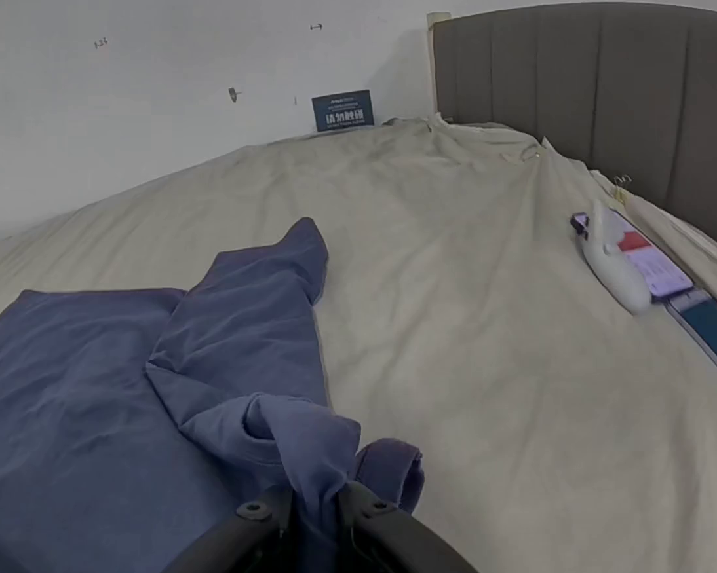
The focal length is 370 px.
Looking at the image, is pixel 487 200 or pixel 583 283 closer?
pixel 583 283

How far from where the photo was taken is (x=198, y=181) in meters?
0.771

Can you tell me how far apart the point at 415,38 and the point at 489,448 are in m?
1.176

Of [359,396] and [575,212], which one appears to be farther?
[575,212]

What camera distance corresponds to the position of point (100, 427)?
21.3 cm

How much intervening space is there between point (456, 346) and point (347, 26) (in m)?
1.050

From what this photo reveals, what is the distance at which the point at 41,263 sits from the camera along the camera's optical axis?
54.0 centimetres

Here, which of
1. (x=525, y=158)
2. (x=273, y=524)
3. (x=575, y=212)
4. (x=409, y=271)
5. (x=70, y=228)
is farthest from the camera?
(x=70, y=228)

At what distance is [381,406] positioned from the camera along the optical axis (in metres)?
0.243

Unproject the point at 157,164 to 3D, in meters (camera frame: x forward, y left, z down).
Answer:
(0.988, 0.597, -0.386)

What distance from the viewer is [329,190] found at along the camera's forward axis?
1.865ft

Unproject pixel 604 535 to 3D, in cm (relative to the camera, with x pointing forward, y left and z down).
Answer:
(14.9, -14.5, 13.4)

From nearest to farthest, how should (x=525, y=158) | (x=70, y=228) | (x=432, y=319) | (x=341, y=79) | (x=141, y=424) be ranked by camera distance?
(x=141, y=424), (x=432, y=319), (x=525, y=158), (x=70, y=228), (x=341, y=79)

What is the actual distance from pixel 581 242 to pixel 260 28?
99.1 cm

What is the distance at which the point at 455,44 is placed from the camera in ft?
2.659

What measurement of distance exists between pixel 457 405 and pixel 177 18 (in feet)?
3.776

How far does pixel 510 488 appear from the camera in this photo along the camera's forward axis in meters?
0.185

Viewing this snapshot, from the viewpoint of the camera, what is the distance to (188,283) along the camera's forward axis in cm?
39.8

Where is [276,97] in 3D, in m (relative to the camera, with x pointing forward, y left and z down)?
(0.998, 0.226, -0.564)

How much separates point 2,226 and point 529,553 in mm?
1553

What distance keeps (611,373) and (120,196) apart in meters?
1.103

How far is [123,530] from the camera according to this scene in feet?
0.529

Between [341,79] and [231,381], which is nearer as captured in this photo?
[231,381]
